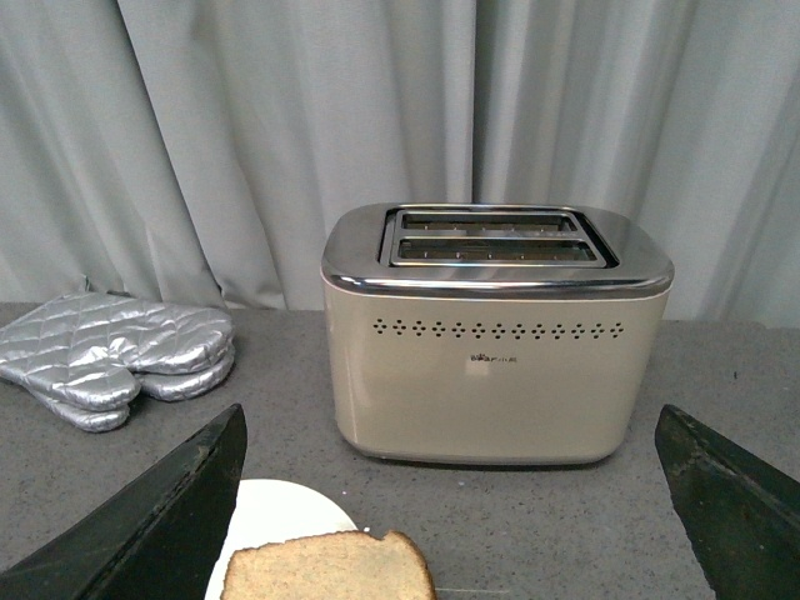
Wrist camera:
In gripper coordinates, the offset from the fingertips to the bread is 2.1 inches to the left, 9.1 inches down and 4.4 inches forward.
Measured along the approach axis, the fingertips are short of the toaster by 8.1 inches.
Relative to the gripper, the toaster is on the right.
